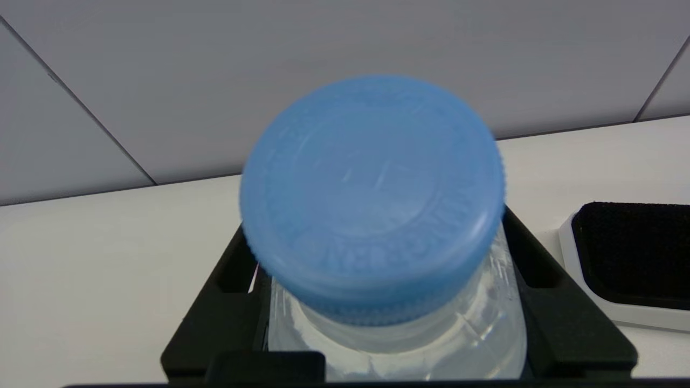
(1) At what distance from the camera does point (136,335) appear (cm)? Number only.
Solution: 22.1
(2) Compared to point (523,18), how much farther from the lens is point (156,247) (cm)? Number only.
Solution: 5.8
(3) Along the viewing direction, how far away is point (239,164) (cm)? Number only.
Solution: 29.3
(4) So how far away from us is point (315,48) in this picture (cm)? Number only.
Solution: 21.4
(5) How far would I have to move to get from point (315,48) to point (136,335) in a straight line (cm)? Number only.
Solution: 21.5
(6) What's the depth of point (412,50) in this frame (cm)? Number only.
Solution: 21.8
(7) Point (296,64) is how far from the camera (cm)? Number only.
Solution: 22.2
